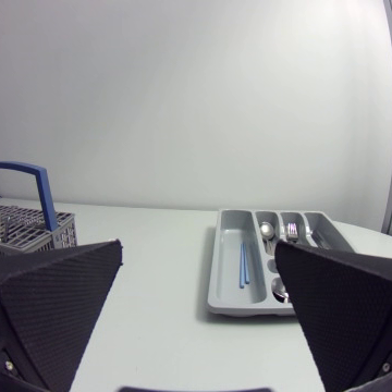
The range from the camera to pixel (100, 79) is 71.8 centimeters.
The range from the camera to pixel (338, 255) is 7.5 centimeters.
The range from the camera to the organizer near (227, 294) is 37.8 centimeters.
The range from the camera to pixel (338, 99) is 69.3 centimeters.
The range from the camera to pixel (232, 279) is 42.0 centimeters.
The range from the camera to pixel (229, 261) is 48.2 centimeters.
